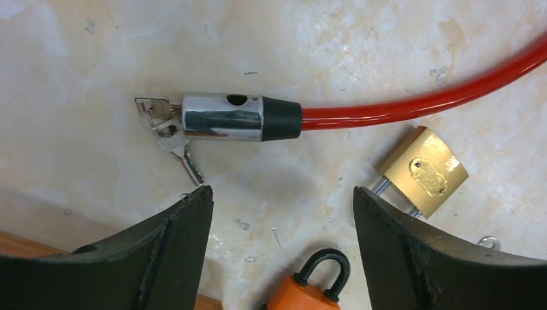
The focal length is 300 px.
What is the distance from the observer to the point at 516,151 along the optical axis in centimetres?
20.2

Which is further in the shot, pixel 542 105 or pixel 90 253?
pixel 542 105

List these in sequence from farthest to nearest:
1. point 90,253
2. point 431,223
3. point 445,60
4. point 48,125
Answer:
1. point 431,223
2. point 445,60
3. point 48,125
4. point 90,253

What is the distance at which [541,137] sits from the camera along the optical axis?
202 millimetres

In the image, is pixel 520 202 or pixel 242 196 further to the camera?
pixel 520 202

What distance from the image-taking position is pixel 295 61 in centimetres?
16.8

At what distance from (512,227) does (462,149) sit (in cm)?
8.2

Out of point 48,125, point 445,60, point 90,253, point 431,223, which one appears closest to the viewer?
point 90,253

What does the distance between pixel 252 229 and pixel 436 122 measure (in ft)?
0.454

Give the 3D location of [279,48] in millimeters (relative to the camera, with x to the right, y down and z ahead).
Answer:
(4, -60, 165)

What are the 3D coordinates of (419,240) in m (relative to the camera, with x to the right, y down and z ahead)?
(0.040, 0.024, 0.079)

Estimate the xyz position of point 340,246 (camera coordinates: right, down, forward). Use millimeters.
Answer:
(46, 63, 199)

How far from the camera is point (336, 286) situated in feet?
0.635

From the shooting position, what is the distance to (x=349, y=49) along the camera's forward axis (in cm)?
17.0

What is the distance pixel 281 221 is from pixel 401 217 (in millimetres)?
99

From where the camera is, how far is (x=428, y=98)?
18.1cm

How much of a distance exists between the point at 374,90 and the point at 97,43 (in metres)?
0.155

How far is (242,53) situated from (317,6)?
0.049 metres

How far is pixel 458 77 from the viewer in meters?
0.184

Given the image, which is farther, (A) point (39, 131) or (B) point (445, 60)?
(B) point (445, 60)

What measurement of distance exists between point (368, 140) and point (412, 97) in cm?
3.8

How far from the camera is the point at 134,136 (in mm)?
165

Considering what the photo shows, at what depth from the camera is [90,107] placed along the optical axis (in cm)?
15.9
